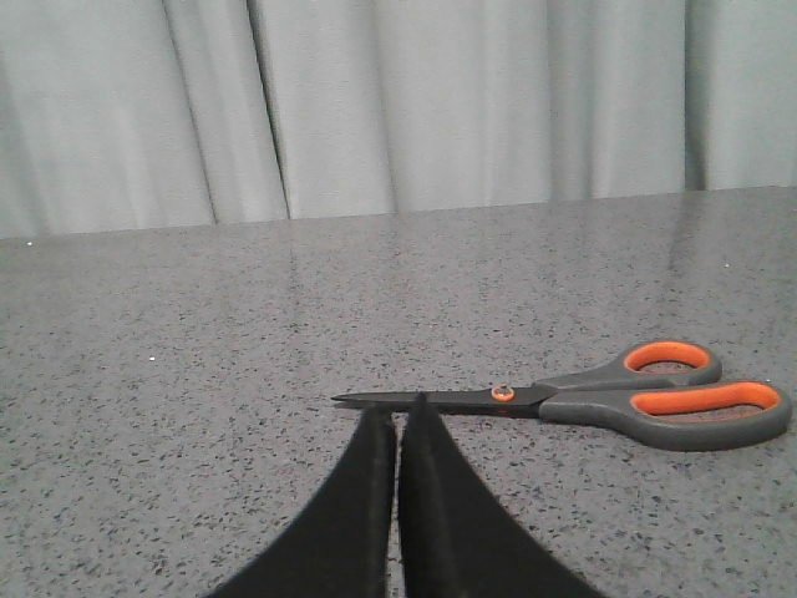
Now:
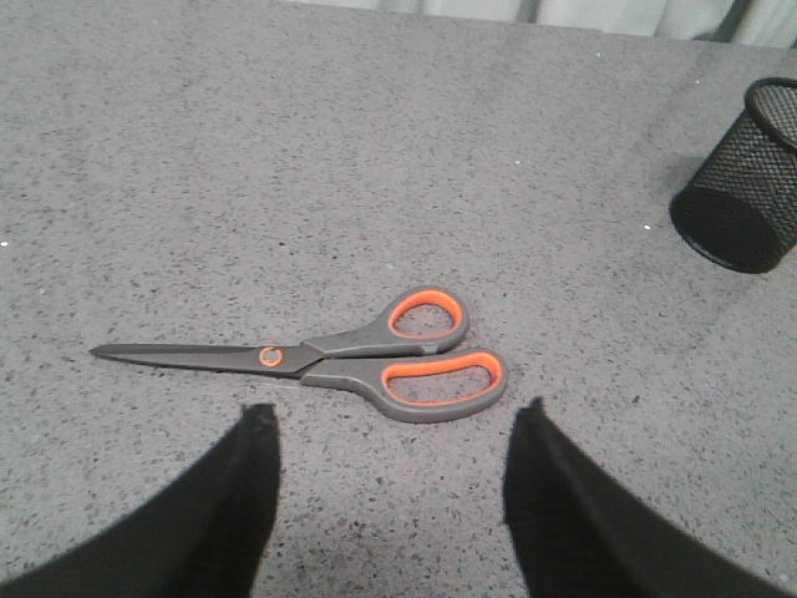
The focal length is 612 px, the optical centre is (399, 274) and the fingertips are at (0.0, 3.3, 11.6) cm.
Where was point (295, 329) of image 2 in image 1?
[522, 383]
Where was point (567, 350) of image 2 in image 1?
out of view
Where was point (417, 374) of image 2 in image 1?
[673, 410]
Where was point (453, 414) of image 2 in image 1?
[734, 436]
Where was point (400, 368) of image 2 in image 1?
[650, 397]
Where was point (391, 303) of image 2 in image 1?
[623, 352]
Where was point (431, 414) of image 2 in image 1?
[704, 433]
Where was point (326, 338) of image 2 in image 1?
[559, 378]
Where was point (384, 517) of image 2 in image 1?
[674, 531]
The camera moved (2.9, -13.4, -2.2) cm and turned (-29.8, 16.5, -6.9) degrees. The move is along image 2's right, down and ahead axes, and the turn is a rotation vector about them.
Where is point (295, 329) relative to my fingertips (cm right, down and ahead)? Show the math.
Match in image 1: (522, 383)
Lens distortion: small
With the camera's turn undone = (522, 383) rotated by (29.8, -16.5, 6.9) degrees = (348, 58)
Parallax in y = 58 - 329 = -271 px
Pixels from centre = 58 - 274 = -216 px
Depth = (focal length · move down - pixels from centre · move ahead) / parallax = (612 · (-13.4) - (-216) · (-2.2)) / (-271) = (-8200.8 - 475.2) / (-271) = -8676 / (-271) = 32.0 cm
Right of the camera = (x - centre x) · depth / focal length = (295 - 399) · 32.0 / 612 = -5.4 cm
Down from the camera = (y - centre y) · depth / focal length = (329 - 274) · 32.0 / 612 = 2.9 cm
From the fingertips = (right, down, depth) - fingertips = (-5.4, 2.9, 32.0) - (0.0, 3.3, 11.6) = (-5.4, -0.4, 20.4) cm
Would closing now pinch that exact spot? no
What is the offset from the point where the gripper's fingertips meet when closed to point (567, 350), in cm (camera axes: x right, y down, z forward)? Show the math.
Match in image 1: out of view, so can't triangulate
Depth ≈ 34.8 cm
Right of the camera = (x - centre x) · depth / focal length = (567 - 399) · 34.8 / 612 = 9.6 cm
Down from the camera = (y - centre y) · depth / focal length = (350 - 274) · 34.8 / 612 = 4.3 cm
From the fingertips = (right, down, depth) - fingertips = (9.6, 4.3, 34.8) - (0.0, 3.3, 11.6) = (9.6, 1.0, 23.2) cm
Would closing now pinch that exact spot? no
